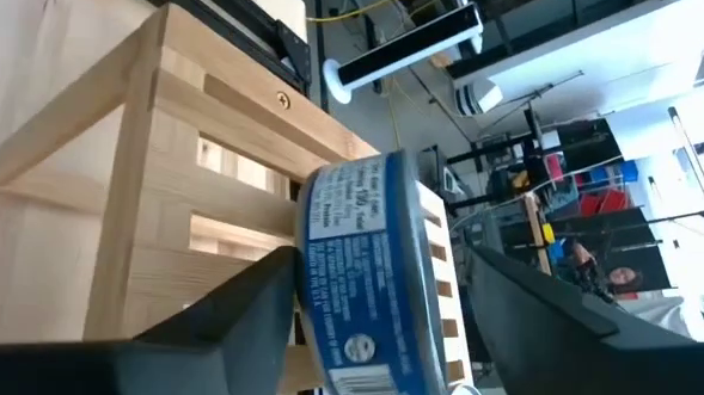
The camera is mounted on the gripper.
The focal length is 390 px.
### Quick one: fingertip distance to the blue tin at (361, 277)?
approx. 1.5 centimetres

